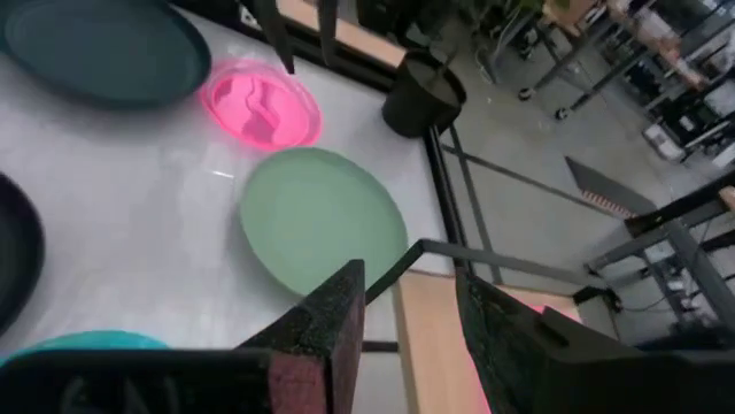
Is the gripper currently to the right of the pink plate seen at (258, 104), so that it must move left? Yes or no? yes
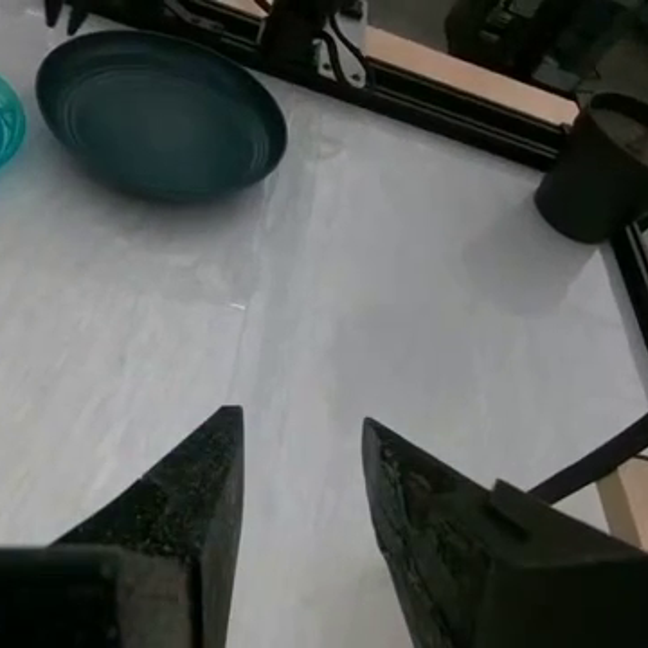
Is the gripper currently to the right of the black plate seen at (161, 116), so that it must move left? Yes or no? yes
